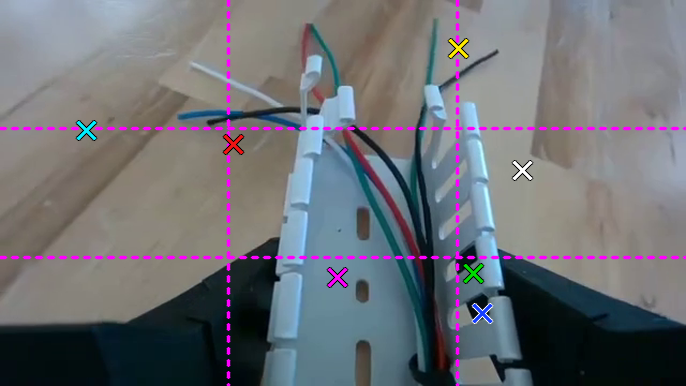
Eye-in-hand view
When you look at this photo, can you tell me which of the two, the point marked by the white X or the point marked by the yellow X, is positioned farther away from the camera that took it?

point marked by the yellow X

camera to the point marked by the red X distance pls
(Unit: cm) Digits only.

16

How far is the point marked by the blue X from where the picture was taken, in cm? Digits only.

9

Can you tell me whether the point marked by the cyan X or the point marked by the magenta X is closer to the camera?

point marked by the magenta X

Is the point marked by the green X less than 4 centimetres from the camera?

no

